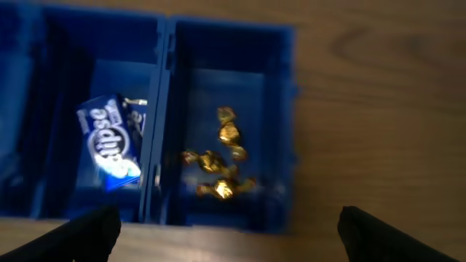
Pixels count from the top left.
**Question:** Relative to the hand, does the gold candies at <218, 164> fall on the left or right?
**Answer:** left

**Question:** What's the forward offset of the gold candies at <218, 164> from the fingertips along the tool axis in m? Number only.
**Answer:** 0.122

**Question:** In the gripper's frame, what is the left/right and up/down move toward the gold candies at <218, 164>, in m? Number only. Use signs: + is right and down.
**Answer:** (-0.016, 0.066)

